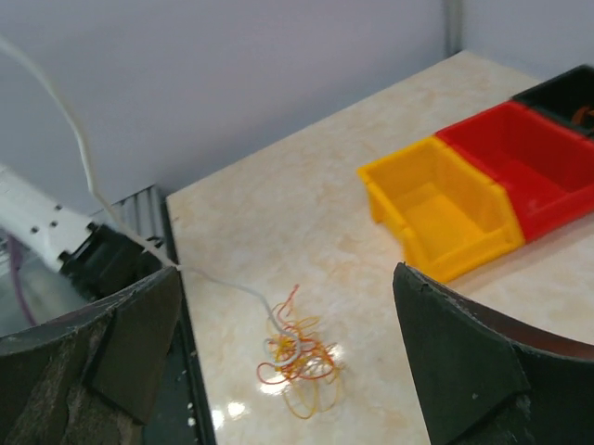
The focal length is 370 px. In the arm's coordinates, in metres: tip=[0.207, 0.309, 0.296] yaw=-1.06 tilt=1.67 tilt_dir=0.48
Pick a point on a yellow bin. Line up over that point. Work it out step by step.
Yellow bin: pixel (452, 220)
Where the gripper would land: below the picture
Offset right in the picture ≈ 0.153 m
Offset up in the picture ≈ 0.261 m
Picture right, in the arm's axes = (cos(yaw), sin(yaw)) = (cos(-1.06), sin(-1.06)) = (0.489, -0.872)
Picture up, in the arm's axes = (-sin(yaw), cos(yaw)) = (0.872, 0.489)
Move = offset right × picture right + offset up × picture up = 0.153 × (0.489, -0.872) + 0.261 × (0.872, 0.489) = (0.302, -0.006) m
Goal = tip + move = (0.207, 0.309) + (0.302, -0.006) = (0.509, 0.303) m
Distance to move = √(0.302² + (-0.006)²) = 0.302 m
Lined up before moving (within 0.02 m)? 0.302 ≥ 0.02, so no
